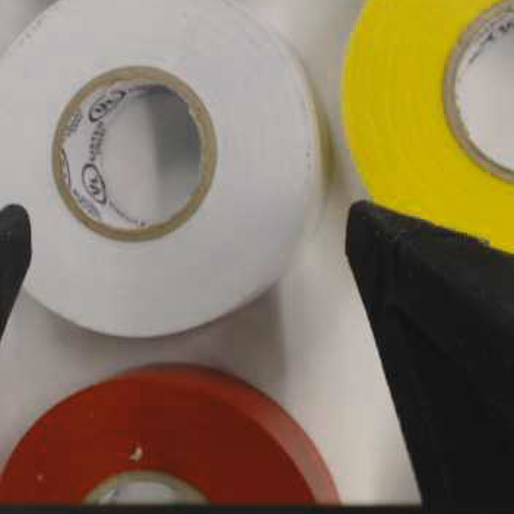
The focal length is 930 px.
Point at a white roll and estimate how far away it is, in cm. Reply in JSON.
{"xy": [168, 224], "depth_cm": 18.5}
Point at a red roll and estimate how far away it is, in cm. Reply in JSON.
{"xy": [194, 425], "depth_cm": 18.6}
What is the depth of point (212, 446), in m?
0.184
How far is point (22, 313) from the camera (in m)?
0.219
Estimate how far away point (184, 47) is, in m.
0.185
